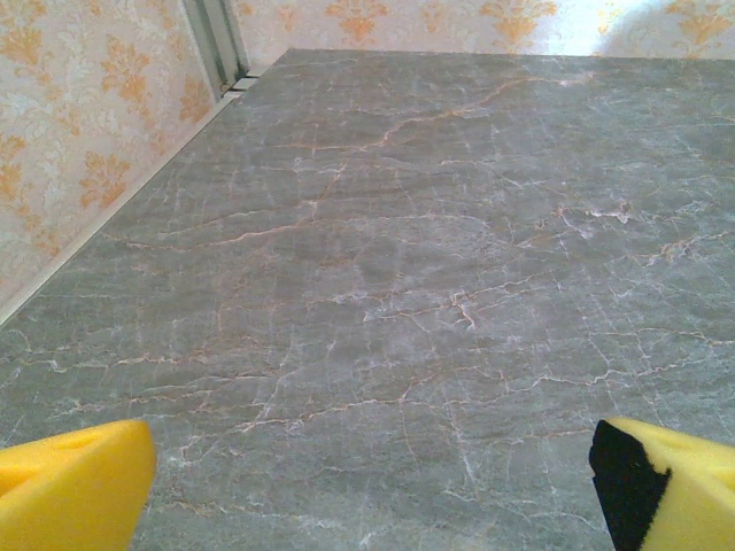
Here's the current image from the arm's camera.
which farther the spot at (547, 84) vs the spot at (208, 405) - The spot at (547, 84).
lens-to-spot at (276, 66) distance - 434mm.
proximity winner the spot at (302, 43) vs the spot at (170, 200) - The spot at (170, 200).
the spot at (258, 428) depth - 179mm.
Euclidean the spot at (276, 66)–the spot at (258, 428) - 369mm.
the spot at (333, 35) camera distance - 441mm.
